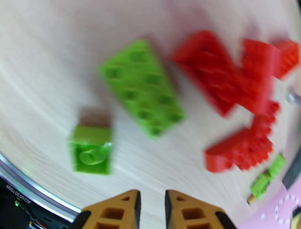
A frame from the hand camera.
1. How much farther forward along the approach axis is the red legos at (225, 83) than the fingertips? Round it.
Looks like 2 inches.
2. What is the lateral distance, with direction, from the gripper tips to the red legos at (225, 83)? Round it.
Looks like 2 inches to the right.
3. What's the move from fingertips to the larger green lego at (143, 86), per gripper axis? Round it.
To get to the larger green lego at (143, 86): 0 inches to the left, 2 inches up and 1 inch forward.
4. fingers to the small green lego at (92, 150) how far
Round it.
Looks like 2 inches.
